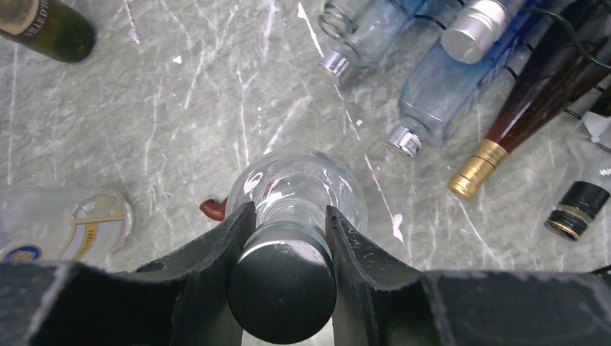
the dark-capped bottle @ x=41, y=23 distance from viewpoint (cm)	36.3
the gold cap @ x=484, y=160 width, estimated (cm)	2.7
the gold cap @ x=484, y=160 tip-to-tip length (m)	0.064
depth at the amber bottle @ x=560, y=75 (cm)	30.1
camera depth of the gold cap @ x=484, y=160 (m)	0.316
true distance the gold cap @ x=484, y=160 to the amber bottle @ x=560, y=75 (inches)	4.2
